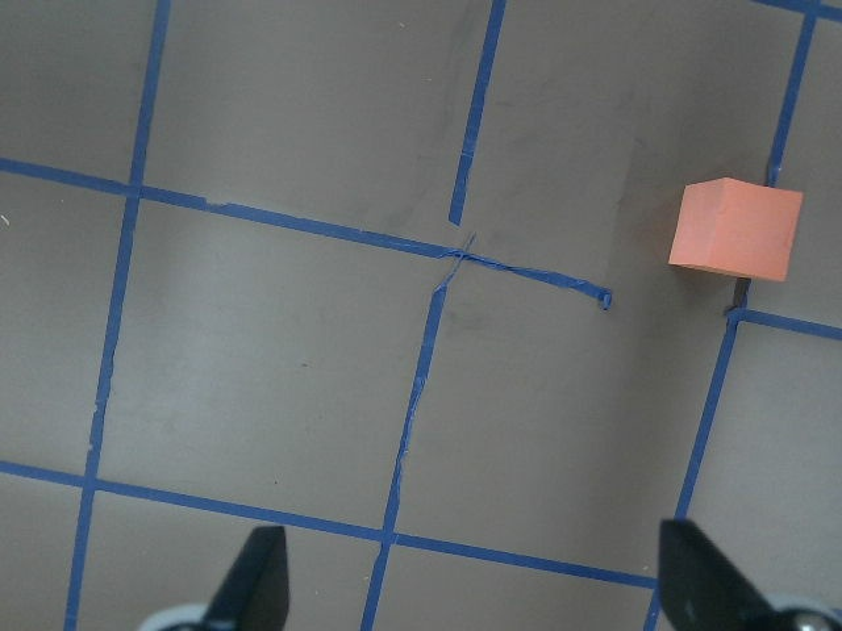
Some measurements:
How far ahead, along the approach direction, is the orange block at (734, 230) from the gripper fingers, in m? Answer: 0.278 m.
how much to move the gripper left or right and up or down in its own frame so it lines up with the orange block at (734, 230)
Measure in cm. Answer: Right: 20.2 cm, then up: 9.1 cm.
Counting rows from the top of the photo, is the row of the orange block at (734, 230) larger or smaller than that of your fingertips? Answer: Smaller.
